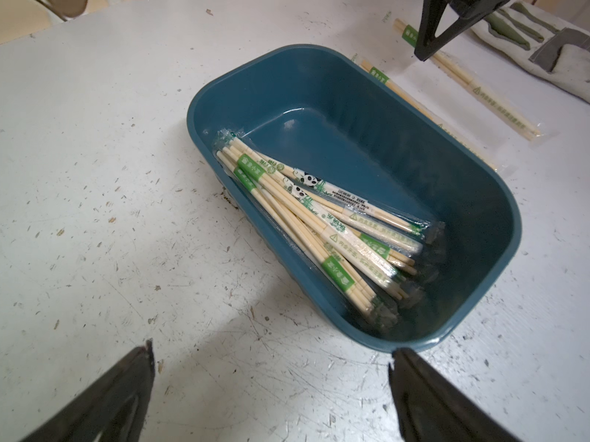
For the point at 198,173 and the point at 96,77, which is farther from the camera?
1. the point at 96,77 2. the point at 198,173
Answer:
1
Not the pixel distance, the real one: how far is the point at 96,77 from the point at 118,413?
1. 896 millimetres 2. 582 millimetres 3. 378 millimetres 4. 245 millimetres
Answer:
3
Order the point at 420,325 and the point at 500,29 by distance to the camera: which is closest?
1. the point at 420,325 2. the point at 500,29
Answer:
1
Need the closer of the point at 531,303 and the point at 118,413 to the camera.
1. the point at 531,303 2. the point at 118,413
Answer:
2
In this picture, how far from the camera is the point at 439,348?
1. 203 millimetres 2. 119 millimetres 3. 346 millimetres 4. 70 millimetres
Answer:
1
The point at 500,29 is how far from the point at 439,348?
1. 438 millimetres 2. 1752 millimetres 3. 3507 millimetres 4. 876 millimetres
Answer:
1
